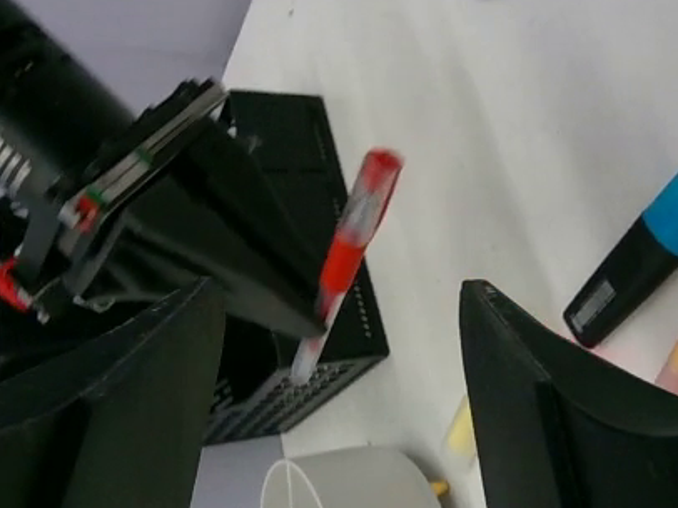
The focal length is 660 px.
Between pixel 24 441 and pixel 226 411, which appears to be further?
pixel 226 411

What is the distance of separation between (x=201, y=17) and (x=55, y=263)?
26.45 inches

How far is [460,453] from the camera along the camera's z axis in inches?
16.22

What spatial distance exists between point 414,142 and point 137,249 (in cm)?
26.5

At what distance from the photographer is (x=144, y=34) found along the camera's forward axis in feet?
2.824

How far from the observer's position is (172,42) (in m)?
0.883

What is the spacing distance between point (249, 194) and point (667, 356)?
0.629 ft

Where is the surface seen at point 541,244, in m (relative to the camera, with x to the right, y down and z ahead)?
(0.109, -0.005, 0.348)

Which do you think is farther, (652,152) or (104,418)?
(652,152)

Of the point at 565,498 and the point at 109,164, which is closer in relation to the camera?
the point at 565,498

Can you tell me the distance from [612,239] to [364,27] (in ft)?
0.988

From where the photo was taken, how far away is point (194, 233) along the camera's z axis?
220mm

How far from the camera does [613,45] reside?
29.8 cm

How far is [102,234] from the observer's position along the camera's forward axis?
22.8 cm

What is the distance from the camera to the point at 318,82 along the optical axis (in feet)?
1.996

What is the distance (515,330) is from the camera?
0.359 ft

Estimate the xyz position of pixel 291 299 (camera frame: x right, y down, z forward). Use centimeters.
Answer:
(-1.6, 1.6, 22.9)

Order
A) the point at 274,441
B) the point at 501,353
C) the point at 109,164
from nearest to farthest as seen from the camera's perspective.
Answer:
1. the point at 501,353
2. the point at 109,164
3. the point at 274,441

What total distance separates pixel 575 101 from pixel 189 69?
693 mm

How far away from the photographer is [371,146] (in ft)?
1.693

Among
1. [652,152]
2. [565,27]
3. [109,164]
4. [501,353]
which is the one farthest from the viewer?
[565,27]

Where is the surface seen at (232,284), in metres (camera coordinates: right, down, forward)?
(-0.037, 0.011, 0.230)

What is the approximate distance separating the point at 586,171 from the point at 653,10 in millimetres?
79
